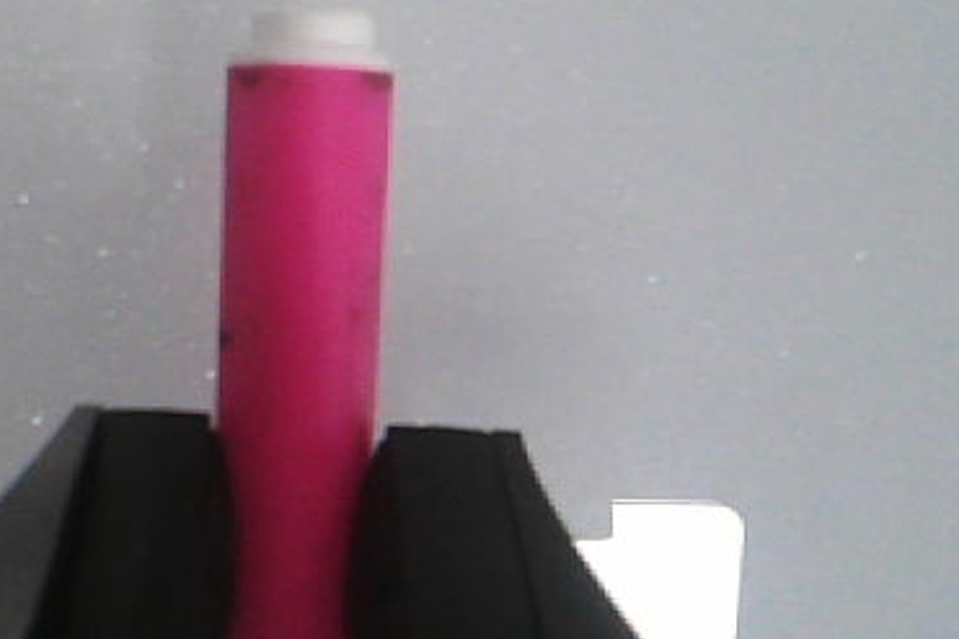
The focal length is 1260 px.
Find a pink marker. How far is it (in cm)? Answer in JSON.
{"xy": [306, 182], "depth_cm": 10.3}
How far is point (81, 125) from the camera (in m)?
0.125
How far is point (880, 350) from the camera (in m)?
0.144
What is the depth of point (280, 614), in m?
0.110
